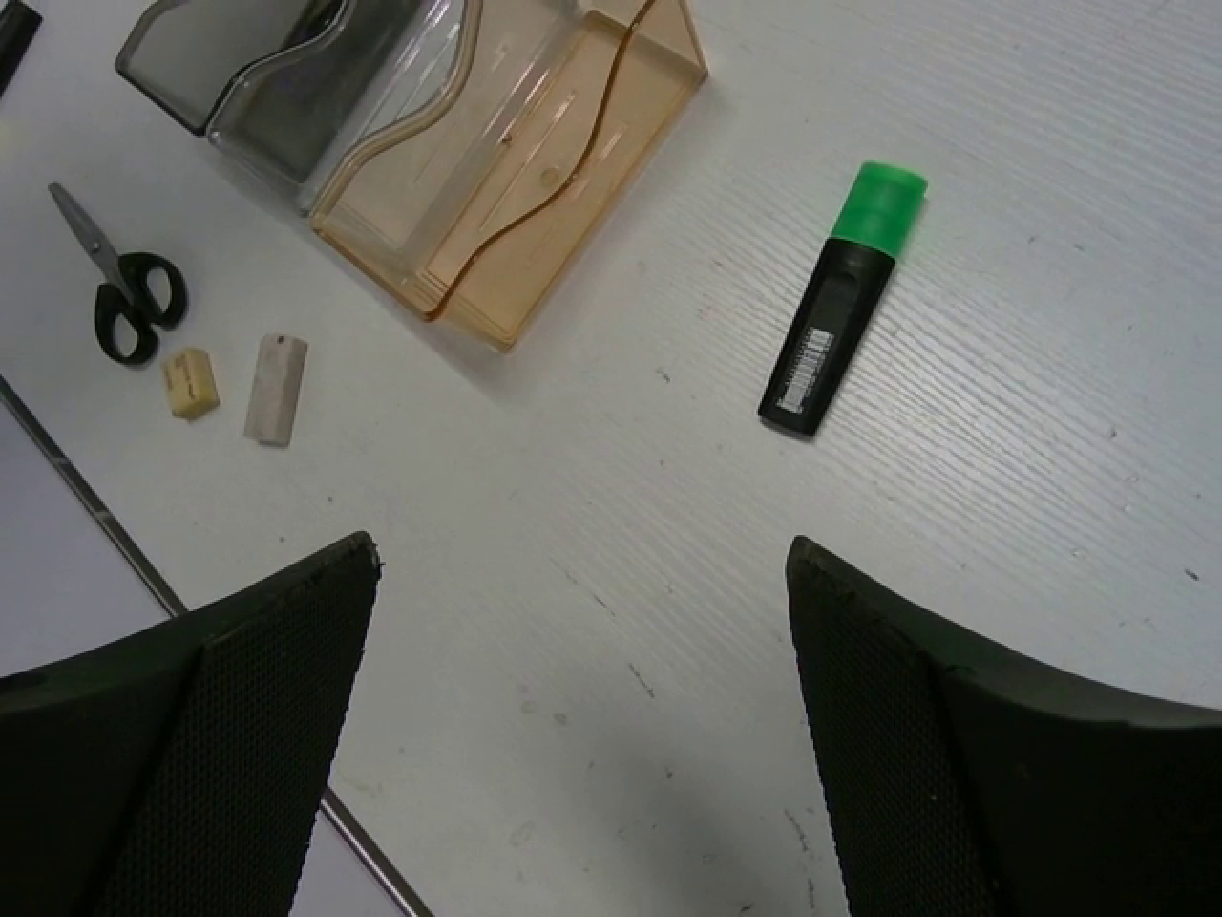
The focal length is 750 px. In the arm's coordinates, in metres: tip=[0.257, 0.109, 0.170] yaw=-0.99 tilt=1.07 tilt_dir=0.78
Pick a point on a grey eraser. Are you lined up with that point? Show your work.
Grey eraser: at (281, 354)
Where the gripper would land if it went straight down: (730, 568)
Offset right in the picture ~ -0.223 m
Offset up in the picture ~ 0.105 m
Picture right, in the arm's axes = (cos(yaw), sin(yaw)) = (cos(-0.99), sin(-0.99)) = (0.549, -0.836)
Picture up, in the arm's axes = (-sin(yaw), cos(yaw)) = (0.836, 0.549)
Move = offset right * picture right + offset up * picture up = -0.223 * (0.549, -0.836) + 0.105 * (0.836, 0.549) = (-0.035, 0.244) m
Goal = tip + move = (0.257, 0.109) + (-0.035, 0.244) = (0.222, 0.353) m
Distance to move = sqrt((-0.035)**2 + 0.244**2) = 0.246 m
Lined up (within 0.02 m)? 0.246 >= 0.02, so no
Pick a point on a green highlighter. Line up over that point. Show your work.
Green highlighter: at (884, 201)
Where the gripper would land if it went straight down: (730, 568)
Offset right in the picture ~ 0.063 m
Offset up in the picture ~ 0.134 m
Picture right, in the arm's axes = (cos(yaw), sin(yaw)) = (cos(-0.99), sin(-0.99)) = (0.549, -0.836)
Picture up, in the arm's axes = (-sin(yaw), cos(yaw)) = (0.836, 0.549)
Move = offset right * picture right + offset up * picture up = 0.063 * (0.549, -0.836) + 0.134 * (0.836, 0.549) = (0.147, 0.021) m
Goal = tip + move = (0.257, 0.109) + (0.147, 0.021) = (0.404, 0.130) m
Distance to move = sqrt(0.147**2 + 0.021**2) = 0.148 m
Lined up before the move (within 0.02 m)? 0.148 >= 0.02, so no
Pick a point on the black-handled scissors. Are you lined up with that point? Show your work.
Black-handled scissors: at (125, 297)
Where the gripper would land if it went straight down: (730, 568)
Offset right in the picture ~ -0.346 m
Offset up in the picture ~ 0.152 m
Picture right, in the arm's axes = (cos(yaw), sin(yaw)) = (cos(-0.99), sin(-0.99)) = (0.549, -0.836)
Picture up, in the arm's axes = (-sin(yaw), cos(yaw)) = (0.836, 0.549)
Move = offset right * picture right + offset up * picture up = -0.346 * (0.549, -0.836) + 0.152 * (0.836, 0.549) = (-0.063, 0.373) m
Goal = tip + move = (0.257, 0.109) + (-0.063, 0.373) = (0.194, 0.482) m
Distance to move = sqrt((-0.063)**2 + 0.373**2) = 0.378 m
Lined up (within 0.02 m)? 0.378 >= 0.02, so no
